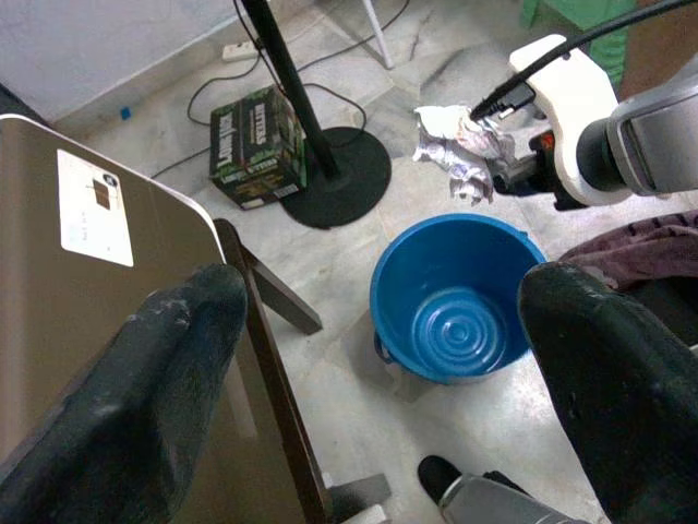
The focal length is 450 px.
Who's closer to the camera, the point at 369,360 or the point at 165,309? point at 165,309
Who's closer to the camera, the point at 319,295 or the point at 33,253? point at 33,253
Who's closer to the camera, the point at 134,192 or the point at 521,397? point at 134,192
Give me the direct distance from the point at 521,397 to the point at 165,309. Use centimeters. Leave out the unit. 84.2
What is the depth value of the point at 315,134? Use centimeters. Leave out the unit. 92.9
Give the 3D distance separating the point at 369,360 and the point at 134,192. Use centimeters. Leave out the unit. 61.9
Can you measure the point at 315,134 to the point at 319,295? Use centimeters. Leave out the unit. 34.0
